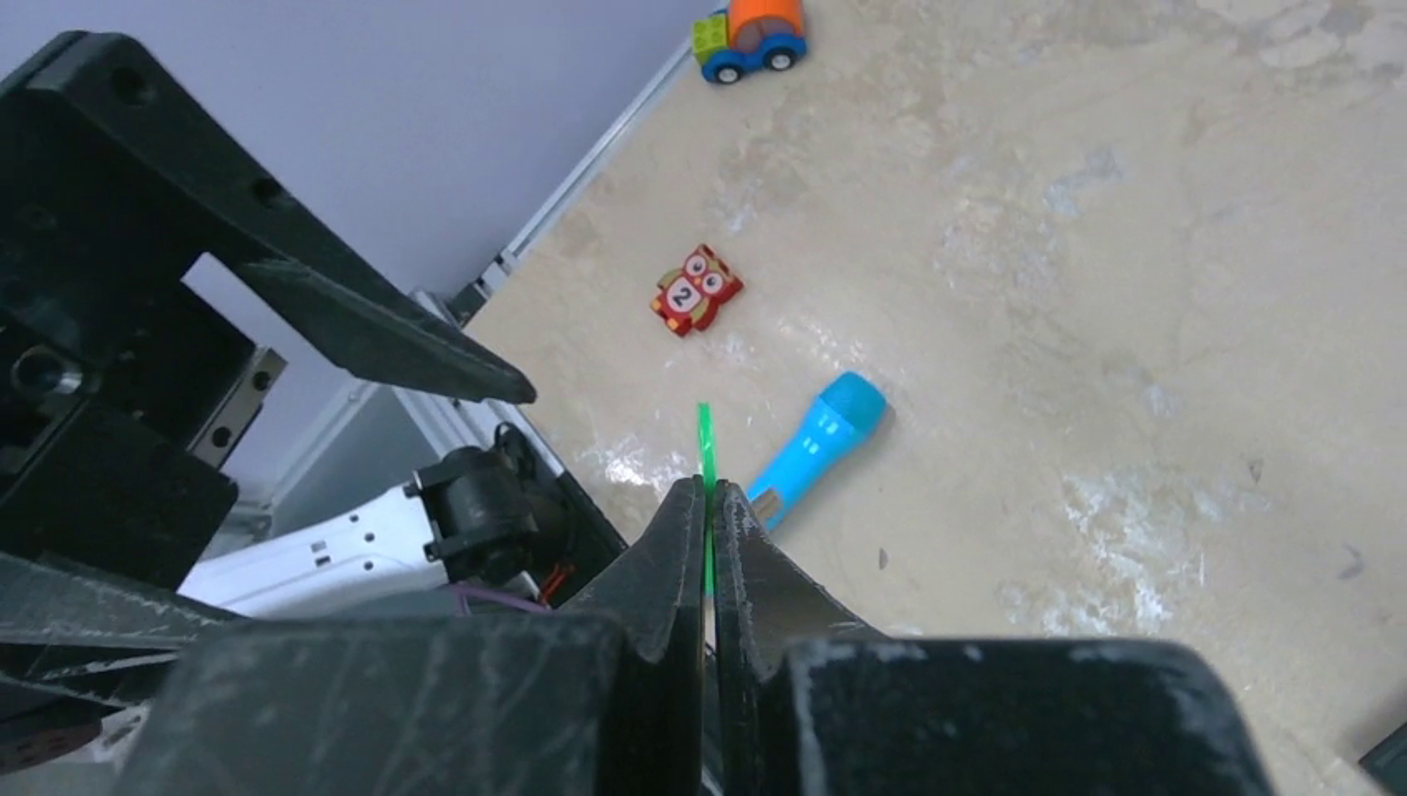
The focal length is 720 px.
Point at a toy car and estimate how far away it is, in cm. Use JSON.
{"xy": [749, 40], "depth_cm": 60.8}
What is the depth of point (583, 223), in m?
0.68
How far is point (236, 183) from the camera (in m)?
0.17
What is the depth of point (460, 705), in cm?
3.1
